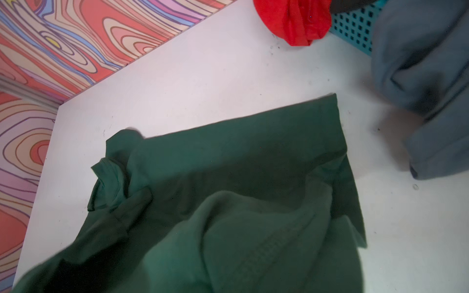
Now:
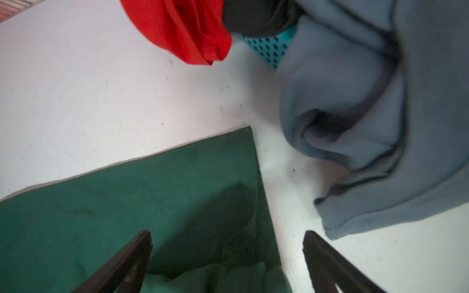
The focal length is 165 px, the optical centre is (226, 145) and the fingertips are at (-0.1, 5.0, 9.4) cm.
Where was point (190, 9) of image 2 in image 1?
[306, 3]
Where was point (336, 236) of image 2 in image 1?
[425, 175]
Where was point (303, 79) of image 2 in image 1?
[396, 24]
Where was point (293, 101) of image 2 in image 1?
[385, 47]
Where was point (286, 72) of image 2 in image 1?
[381, 21]
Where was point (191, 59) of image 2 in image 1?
[296, 41]
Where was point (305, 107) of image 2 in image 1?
[396, 50]
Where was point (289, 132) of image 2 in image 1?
[378, 78]
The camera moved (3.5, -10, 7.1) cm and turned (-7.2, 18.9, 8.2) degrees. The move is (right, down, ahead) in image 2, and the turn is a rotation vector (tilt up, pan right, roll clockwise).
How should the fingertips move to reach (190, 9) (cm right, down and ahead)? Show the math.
Match in image 1: (306, 3)
Lens distortion: small, but non-square pixels can throw off triangulation
Depth by eye ≈ 13.0 cm
Right of the camera ≈ -2.8 cm
Down from the camera ≈ -10.1 cm
Offset = (right, down, depth) - fingertips = (-2.8, -10.1, 13.0) - (-0.1, 5.0, 9.4) = (-2.7, -15.1, 3.6) cm
Is that point where the fingertips would close? no
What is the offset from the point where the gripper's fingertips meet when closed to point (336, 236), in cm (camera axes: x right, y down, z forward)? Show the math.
Match in image 1: (425, 175)
Lens distortion: small
Without the rotation = (425, 175) rotated by (7.2, -18.9, -8.2) degrees = (327, 131)
Shift in y = 131 - 236 = -105 px
Pixels from centre = 131 - 145 = -14 px
Depth = (focal length × move down - pixels from centre × move ahead) / shift = (165 × (-10) - (-14) × 7.1) / (-105) = (-1650 - (-99.4)) / (-105) = -1550.6 / (-105) = 14.8 cm
Right of the camera ≈ 10.0 cm
Down from the camera ≈ 7.7 cm
Offset = (right, down, depth) - fingertips = (10.0, 7.7, 14.8) - (-0.1, 5.0, 9.4) = (10.1, 2.7, 5.4) cm
Is that point where the fingertips would close? no
